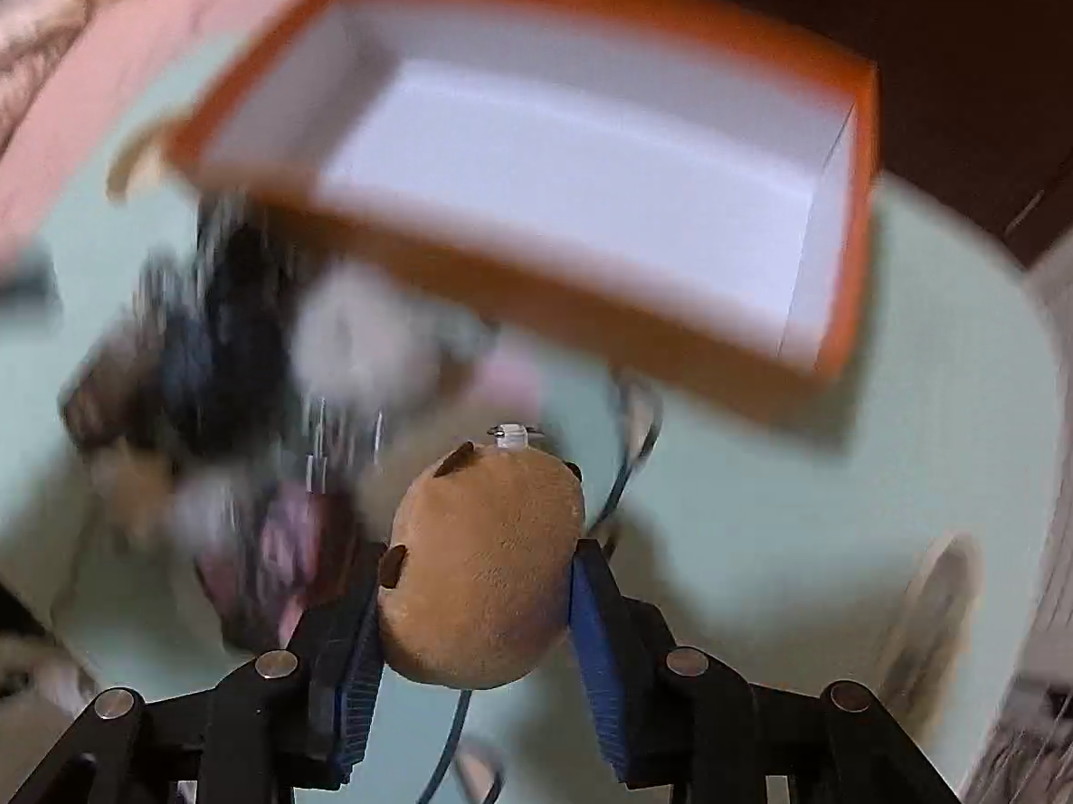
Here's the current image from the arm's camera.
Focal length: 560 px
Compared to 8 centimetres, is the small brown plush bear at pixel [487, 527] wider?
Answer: nope
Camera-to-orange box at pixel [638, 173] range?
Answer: It's roughly 20.3 centimetres from the lens.
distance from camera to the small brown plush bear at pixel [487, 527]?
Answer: That's 10.2 centimetres.
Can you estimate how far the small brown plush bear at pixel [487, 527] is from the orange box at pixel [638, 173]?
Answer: approx 16.7 centimetres
